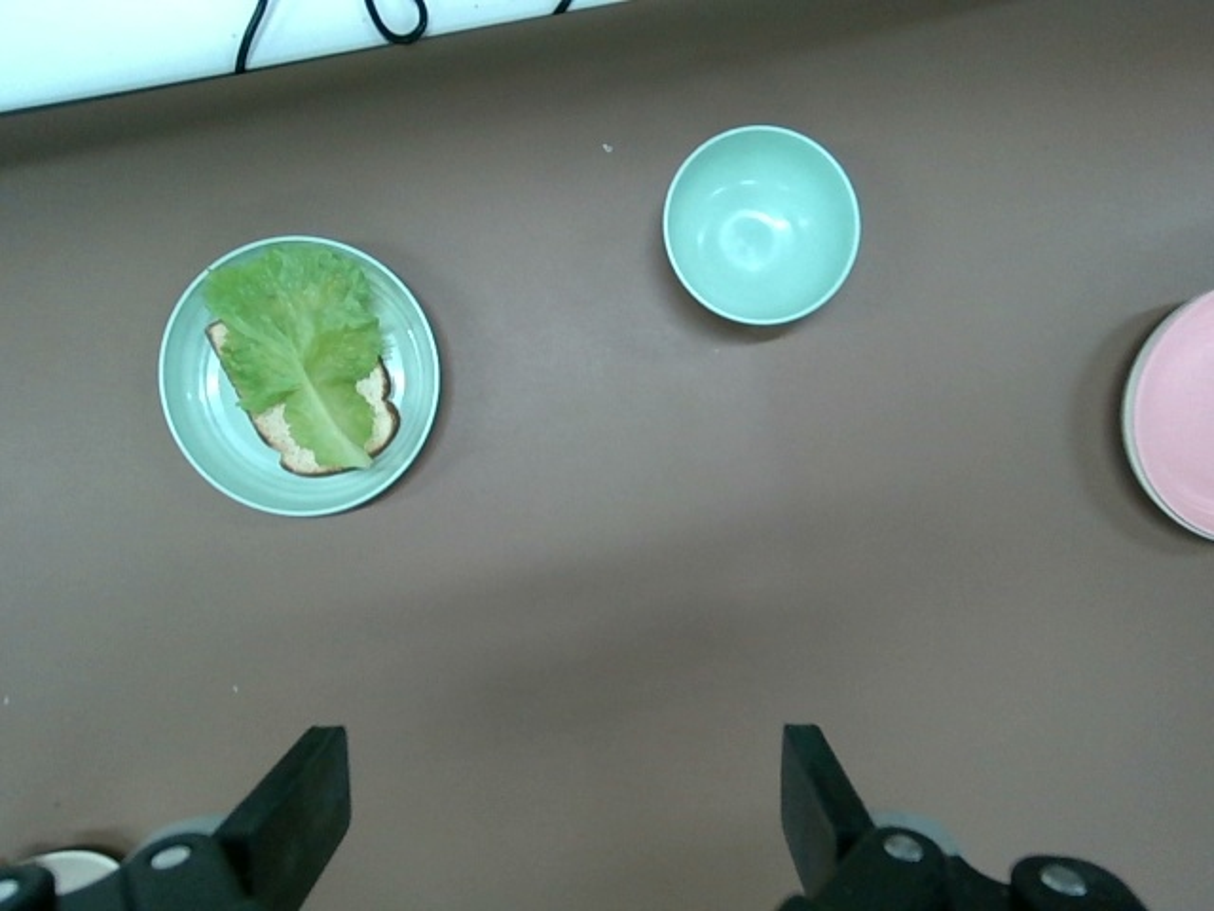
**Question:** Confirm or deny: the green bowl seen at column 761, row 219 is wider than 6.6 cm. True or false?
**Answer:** True.

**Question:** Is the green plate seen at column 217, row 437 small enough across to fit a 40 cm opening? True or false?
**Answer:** True.

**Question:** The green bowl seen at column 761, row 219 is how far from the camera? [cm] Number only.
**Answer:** 53.9

